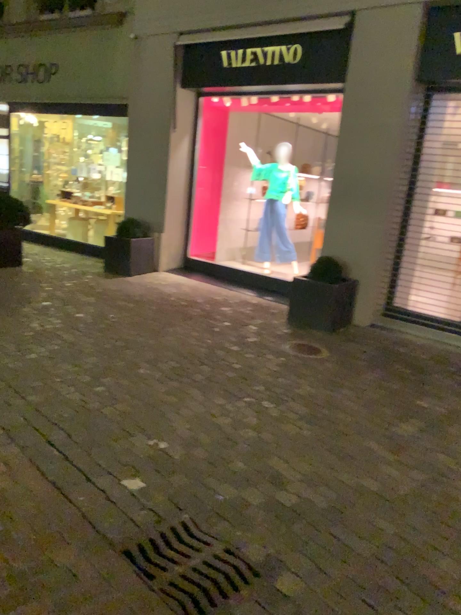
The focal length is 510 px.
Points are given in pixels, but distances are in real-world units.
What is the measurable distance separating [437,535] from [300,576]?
27.6 inches

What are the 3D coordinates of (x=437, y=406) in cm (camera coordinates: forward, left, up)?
(354, -144, -73)

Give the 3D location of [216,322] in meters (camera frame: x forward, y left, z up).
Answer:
(4.98, 0.13, -0.21)

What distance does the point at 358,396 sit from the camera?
357cm

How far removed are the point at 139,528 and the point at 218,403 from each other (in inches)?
48.4

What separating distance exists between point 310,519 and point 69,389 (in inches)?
69.6

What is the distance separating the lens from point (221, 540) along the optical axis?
2.08 meters

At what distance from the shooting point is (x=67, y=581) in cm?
177

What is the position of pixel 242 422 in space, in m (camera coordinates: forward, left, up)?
(3.03, -0.08, -0.73)

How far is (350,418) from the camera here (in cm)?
323

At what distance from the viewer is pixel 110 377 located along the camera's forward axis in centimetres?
351

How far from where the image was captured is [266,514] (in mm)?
2256

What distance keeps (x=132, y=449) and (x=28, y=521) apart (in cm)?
69

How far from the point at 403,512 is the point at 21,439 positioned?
1.91 m

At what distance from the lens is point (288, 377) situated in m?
3.80

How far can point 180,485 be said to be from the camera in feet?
7.86

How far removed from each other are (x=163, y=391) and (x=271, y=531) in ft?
4.60

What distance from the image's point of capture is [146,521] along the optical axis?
2.14 m
